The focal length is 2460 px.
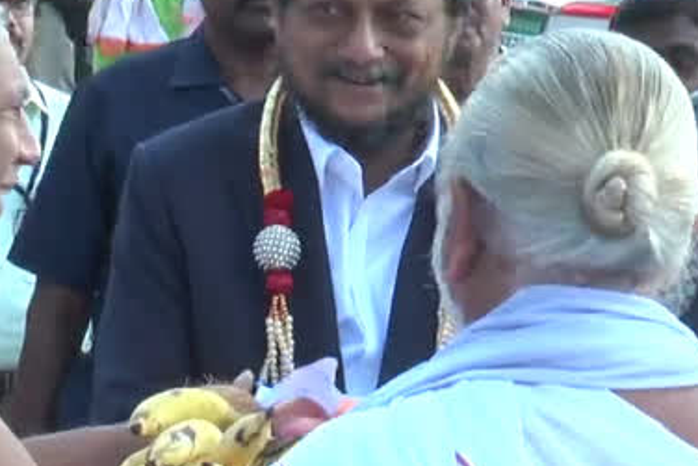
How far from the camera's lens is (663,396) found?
2571mm

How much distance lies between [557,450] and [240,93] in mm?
2260

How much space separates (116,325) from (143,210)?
7.2 inches

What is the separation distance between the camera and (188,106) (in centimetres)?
461

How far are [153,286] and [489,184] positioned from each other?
120 centimetres

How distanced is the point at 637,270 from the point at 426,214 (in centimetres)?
115

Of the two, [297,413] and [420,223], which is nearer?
[297,413]

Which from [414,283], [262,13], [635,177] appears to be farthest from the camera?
[262,13]

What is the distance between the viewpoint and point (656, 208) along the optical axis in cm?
260

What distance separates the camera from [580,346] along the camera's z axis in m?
2.57

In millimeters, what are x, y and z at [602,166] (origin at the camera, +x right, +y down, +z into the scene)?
(264, -70, 2585)

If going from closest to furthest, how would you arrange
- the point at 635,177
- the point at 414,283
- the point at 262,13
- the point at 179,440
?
the point at 635,177 < the point at 179,440 < the point at 414,283 < the point at 262,13

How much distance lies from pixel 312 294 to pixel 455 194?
1.03 meters

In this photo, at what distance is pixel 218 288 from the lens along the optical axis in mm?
3729

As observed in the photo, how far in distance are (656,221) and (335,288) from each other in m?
1.17

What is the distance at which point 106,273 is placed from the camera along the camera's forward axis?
4500mm

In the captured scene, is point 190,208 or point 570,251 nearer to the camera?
point 570,251

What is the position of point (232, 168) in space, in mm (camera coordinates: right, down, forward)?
(-179, -100, 3798)

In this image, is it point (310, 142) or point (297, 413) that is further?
point (310, 142)

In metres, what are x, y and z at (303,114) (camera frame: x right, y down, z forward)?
(-0.07, -0.19, 3.84)

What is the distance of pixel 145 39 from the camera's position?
8.01m

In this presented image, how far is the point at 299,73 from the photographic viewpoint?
384 cm

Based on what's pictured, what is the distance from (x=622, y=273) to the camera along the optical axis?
264 cm
